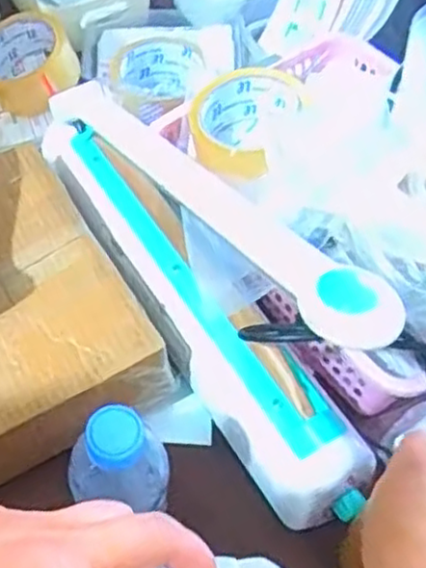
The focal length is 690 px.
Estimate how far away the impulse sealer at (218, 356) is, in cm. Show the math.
Opposite edges: (68, 91), (337, 511)
Physical size ≈ 37.0 cm
Size in the image = √((337 - 68)² + (511 - 91)²) = 499 px
Distance from the camera = focal length · physical size / size in the image = 690 · 37.0 / 499 = 51.2 cm
